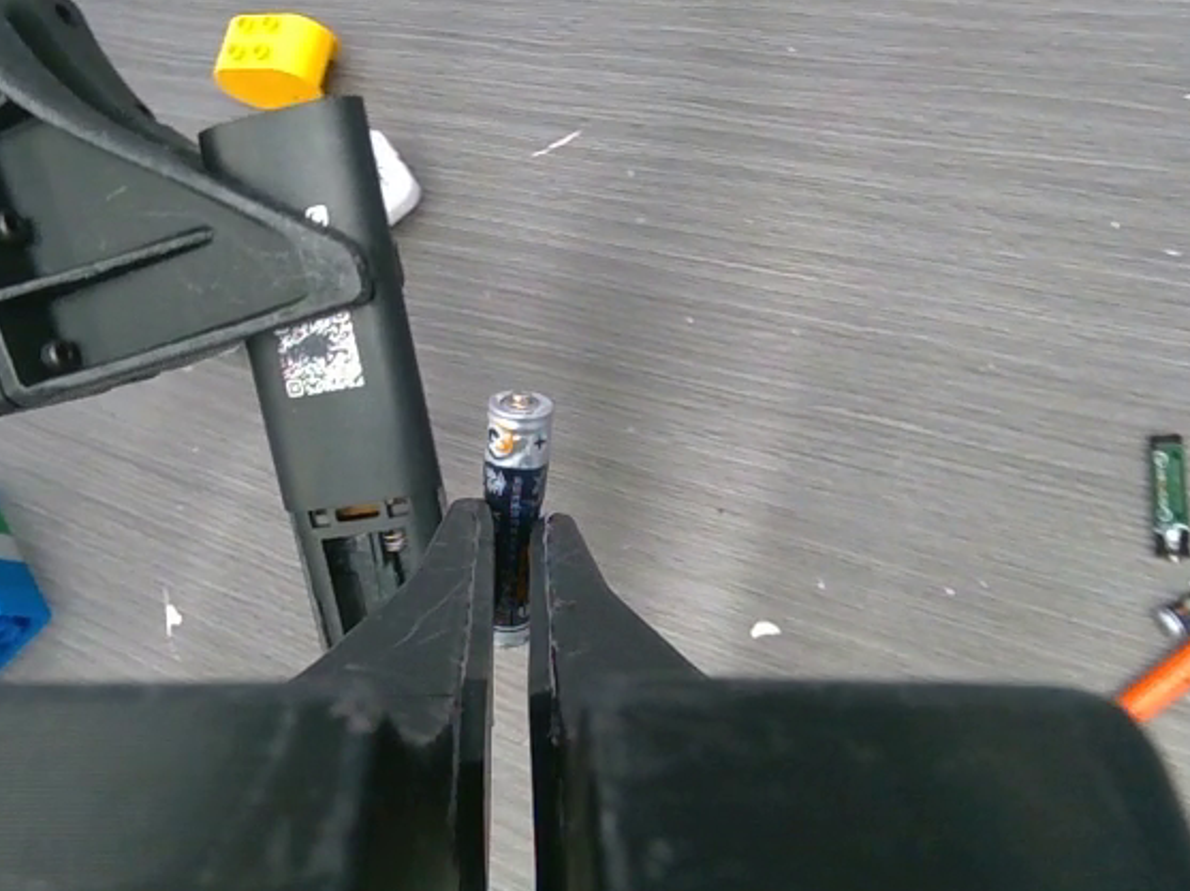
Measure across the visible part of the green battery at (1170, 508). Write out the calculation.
Actual size ≈ 4.3 cm
Edge pixels: (1168, 434), (1173, 560)
Apparent size = √((1173 − 1168)² + (560 − 434)²) = 126 px
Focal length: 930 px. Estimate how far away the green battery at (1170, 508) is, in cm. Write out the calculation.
Depth = focal length × actual size / apparent size = 930 × 4.3 / 126 = 31.7 cm
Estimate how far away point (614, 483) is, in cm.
38.8
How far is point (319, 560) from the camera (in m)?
0.218
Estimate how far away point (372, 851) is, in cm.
4.1
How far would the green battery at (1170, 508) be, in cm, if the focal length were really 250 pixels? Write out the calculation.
Depth = focal length × actual size / apparent size = 250 × 4.3 / 126 = 8.5 cm
